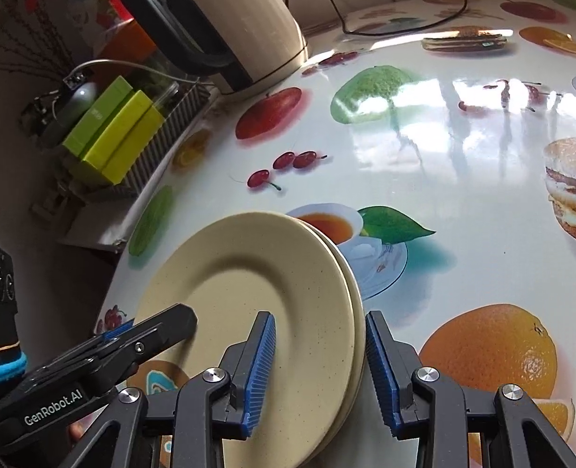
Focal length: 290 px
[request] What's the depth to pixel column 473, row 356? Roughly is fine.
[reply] 92 millimetres
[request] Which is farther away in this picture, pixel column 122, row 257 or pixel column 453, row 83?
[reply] pixel column 122, row 257
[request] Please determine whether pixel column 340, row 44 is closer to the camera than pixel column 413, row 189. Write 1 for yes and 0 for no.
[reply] 0
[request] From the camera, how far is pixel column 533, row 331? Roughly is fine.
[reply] 82 millimetres
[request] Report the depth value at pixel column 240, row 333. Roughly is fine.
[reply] 136 millimetres
